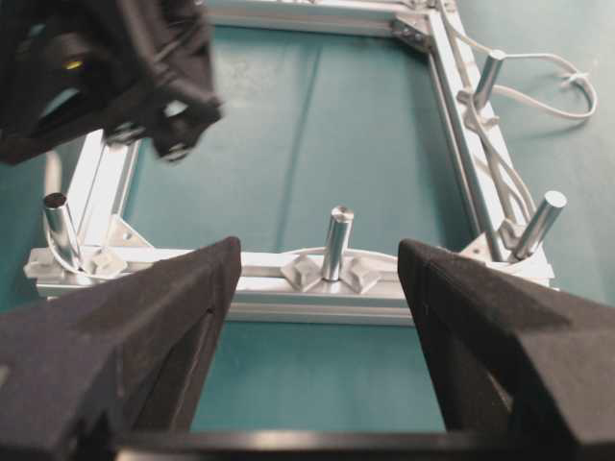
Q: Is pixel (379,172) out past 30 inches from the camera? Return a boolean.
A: false
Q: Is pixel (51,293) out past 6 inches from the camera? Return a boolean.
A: true
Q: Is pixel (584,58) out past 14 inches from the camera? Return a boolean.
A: true
